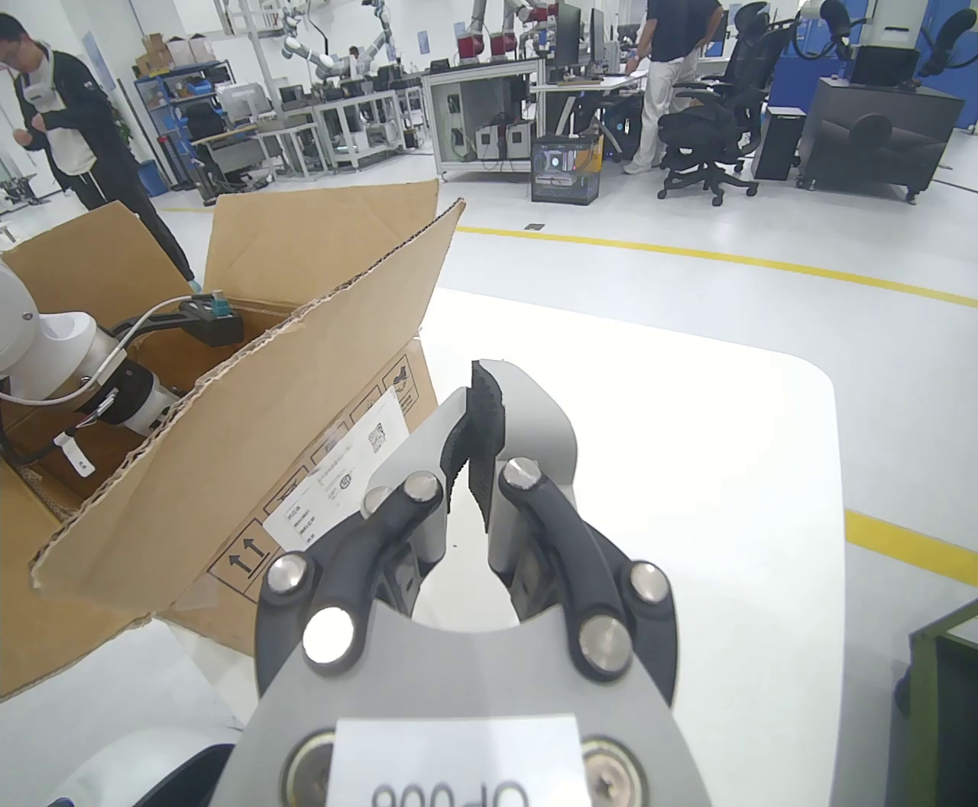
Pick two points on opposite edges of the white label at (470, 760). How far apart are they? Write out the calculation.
Physical size: about 3.3 cm
Endpoints: (331, 760), (582, 760)
Apparent size = 582 - 331 = 251 px
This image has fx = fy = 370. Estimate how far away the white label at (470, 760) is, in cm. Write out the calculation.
Distance from the camera = focal length * physical size / apparent size = 370 * 3.3 / 251 = 4.9 cm
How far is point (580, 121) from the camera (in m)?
2.38
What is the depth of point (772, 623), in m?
0.25
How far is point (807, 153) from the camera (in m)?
2.09
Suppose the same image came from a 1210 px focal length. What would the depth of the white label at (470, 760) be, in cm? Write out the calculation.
Distance from the camera = focal length * physical size / apparent size = 1210 * 3.3 / 251 = 15.9 cm
